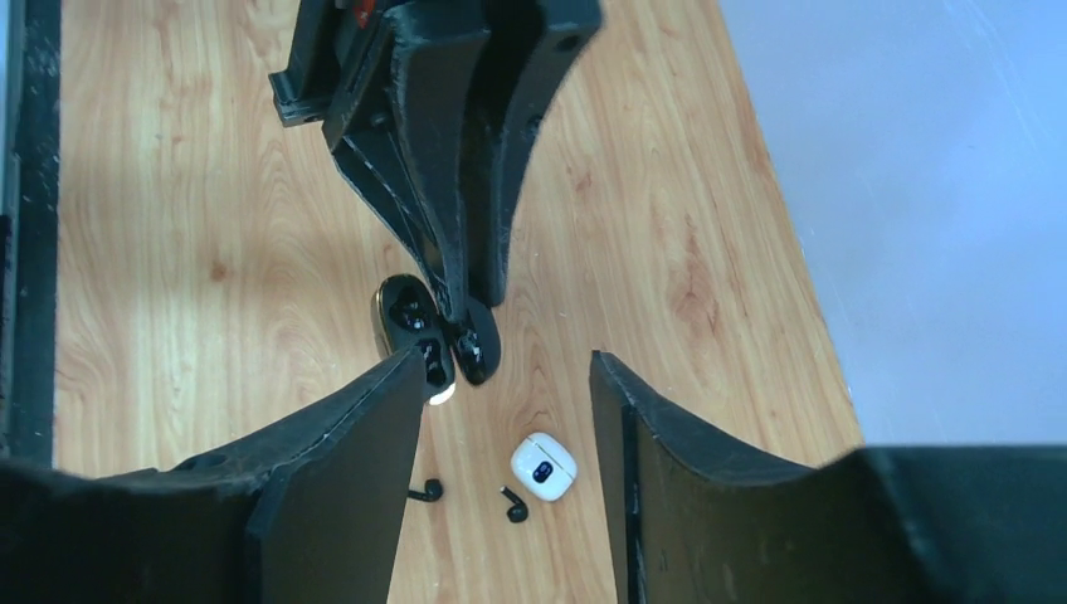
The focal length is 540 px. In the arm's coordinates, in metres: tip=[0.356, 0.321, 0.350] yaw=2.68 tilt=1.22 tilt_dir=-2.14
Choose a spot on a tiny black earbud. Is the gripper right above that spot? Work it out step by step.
Tiny black earbud: at (432, 493)
Where the gripper would land: (419, 443)
Error right in the image ≈ 0.012 m
Error up in the image ≈ -0.041 m
Image right, in the arm's axes = (cos(yaw), sin(yaw)) = (cos(2.68), sin(2.68)) = (-0.895, 0.445)
Image up, in the arm's axes = (-sin(yaw), cos(yaw)) = (-0.445, -0.895)
Move = error right × image right + error up × image up = 0.012 × (-0.895, 0.445) + (-0.041) × (-0.445, -0.895) = (0.008, 0.042) m
New position = tip + move = (0.356, 0.321) + (0.008, 0.042) = (0.364, 0.363) m
Distance to move = √(0.008² + 0.042²) = 0.043 m
Lined up (within 0.02 m)? 0.043 ≥ 0.02, so no
